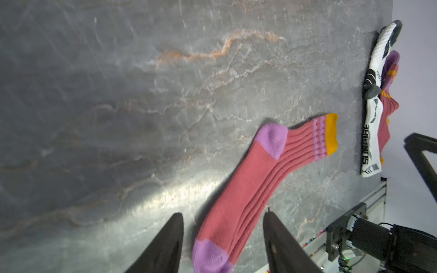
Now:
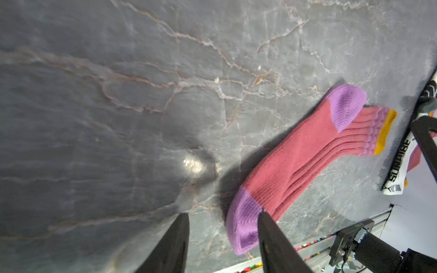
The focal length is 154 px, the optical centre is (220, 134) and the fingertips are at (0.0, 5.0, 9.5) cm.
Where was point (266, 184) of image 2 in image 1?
[219, 227]
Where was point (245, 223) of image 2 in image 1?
[210, 263]
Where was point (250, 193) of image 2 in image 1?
[207, 239]
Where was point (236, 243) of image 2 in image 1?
out of view
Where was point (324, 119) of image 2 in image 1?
[259, 155]
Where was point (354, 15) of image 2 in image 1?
[257, 74]
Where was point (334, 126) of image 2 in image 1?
[270, 156]
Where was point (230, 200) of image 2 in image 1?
[191, 250]
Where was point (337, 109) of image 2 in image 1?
[269, 143]
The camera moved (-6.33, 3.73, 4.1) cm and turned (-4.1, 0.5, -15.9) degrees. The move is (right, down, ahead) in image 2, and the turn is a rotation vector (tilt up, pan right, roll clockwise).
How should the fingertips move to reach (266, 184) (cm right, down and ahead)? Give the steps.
Match in image 1: (219, 227)
Lens distortion: small
Without the rotation = (219, 227) rotated by (4.1, -0.5, 15.9) degrees = (195, 209)
Parallax in x = 195 - 266 = -71 px
Pixels from centre = 195 - 220 = -25 px
Depth = (focal length * move right - pixels from centre * move ahead) / parallax = (154 * (-6.33) - (-25) * 4.1) / (-71) = (-974.82 - (-102.5)) / (-71) = -872.32 / (-71) = 12.3 cm
Right of the camera: about 3.7 cm
Down from the camera: about 3.7 cm
Offset = (right, down, depth) - fingertips = (3.7, 3.7, 12.3) - (0.0, 5.0, 9.5) = (3.7, -1.3, 2.8) cm
Between the fingers? no
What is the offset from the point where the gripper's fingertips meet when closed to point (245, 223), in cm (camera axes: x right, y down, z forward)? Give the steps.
Match in image 1: (210, 263)
Lens distortion: small
Without the rotation = (210, 263) rotated by (4.1, -0.5, 15.9) degrees = (178, 238)
Parallax in x = 178 - 245 = -67 px
Pixels from centre = 178 - 220 = -42 px
Depth = (focal length * move right - pixels from centre * move ahead) / parallax = (154 * (-6.33) - (-42) * 4.1) / (-67) = (-974.82 - (-172.2)) / (-67) = -802.62 / (-67) = 12.0 cm
Right of the camera: about 2.0 cm
Down from the camera: about 6.5 cm
Offset = (right, down, depth) - fingertips = (2.0, 6.5, 12.0) - (0.0, 5.0, 9.5) = (2.0, 1.5, 2.5) cm
Between the fingers? no
